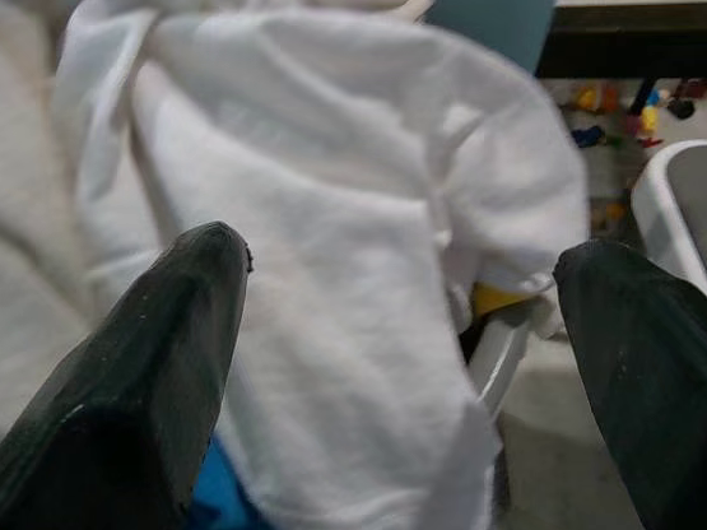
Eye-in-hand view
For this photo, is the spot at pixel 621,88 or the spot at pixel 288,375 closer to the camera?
spot at pixel 288,375
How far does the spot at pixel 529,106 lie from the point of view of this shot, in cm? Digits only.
16.6
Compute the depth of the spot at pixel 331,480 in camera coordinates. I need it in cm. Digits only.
13.4
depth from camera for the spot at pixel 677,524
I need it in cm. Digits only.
6.8
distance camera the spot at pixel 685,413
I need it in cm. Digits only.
6.5
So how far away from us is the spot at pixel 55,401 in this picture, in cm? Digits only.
5.9
